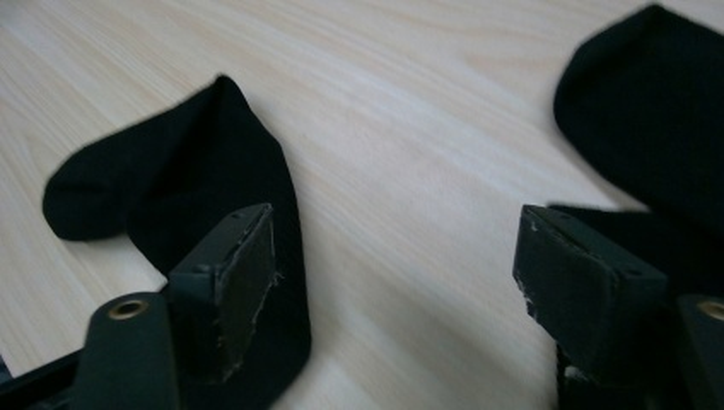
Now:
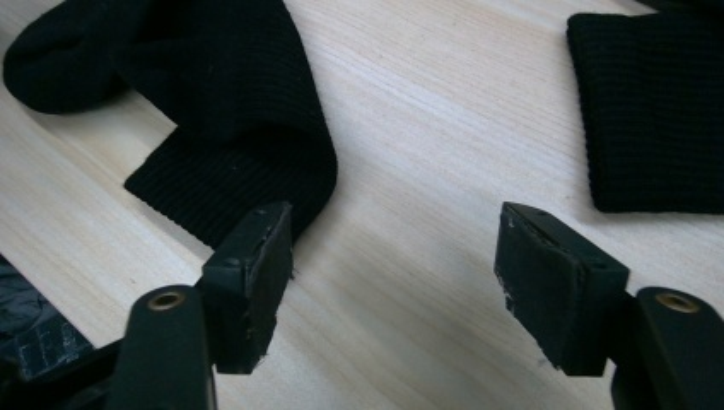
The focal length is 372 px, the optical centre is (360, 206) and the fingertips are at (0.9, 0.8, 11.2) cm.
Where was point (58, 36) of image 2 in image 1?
[89, 181]
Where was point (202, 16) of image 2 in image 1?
[212, 166]
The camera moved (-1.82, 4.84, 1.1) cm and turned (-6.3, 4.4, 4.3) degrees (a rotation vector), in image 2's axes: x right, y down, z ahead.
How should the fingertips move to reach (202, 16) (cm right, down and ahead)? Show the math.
Match in image 1: (212, 166)
Lens distortion: small
Corrected for the turn = (212, 166) rotated by (6.3, -4.4, -4.3) degrees = (171, 135)
Shift in y = 135 - 16 = 119 px
Pixels from centre = 135 - 206 = -71 px
Depth = (focal length · move down - pixels from centre · move ahead) / shift = (372 · 4.84 - (-71) · 1.1) / 119 = (1800.48 - (-78.1)) / 119 = 1878.58 / 119 = 15.8 cm
Right of the camera = (x - centre x) · depth / focal length = (202 - 360) · 15.8 / 372 = -6.7 cm
Down from the camera = (y - centre y) · depth / focal length = (16 - 206) · 15.8 / 372 = -8.1 cm
Offset = (right, down, depth) - fingertips = (-6.7, -8.1, 15.8) - (0.9, 0.8, 11.2) = (-7.6, -8.9, 4.6) cm
Would the fingertips close on that exact spot? no
